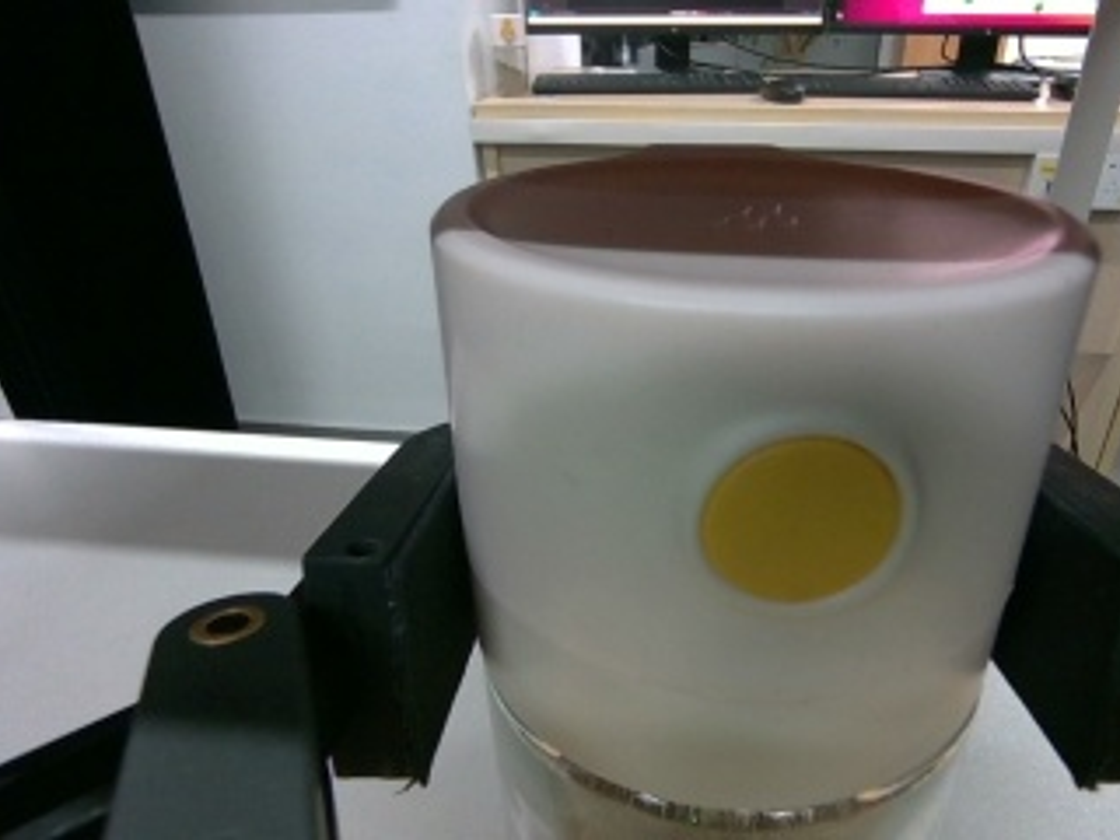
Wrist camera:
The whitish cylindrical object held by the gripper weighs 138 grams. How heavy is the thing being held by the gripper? It weighs 138 grams.
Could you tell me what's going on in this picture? Two black gripper fingers are holding a whitish cylindrical object with a yellow circle on its side, with a desk, keyboards and monitors behind it.
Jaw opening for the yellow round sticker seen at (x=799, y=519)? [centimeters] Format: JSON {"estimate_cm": 1.6}
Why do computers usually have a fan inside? The fan moves air over the hot parts to keep them from overheating.
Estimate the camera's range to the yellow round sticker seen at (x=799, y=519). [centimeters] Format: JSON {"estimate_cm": 5.9}
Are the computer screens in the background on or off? They are on.
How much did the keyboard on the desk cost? Can't tell from the photo.
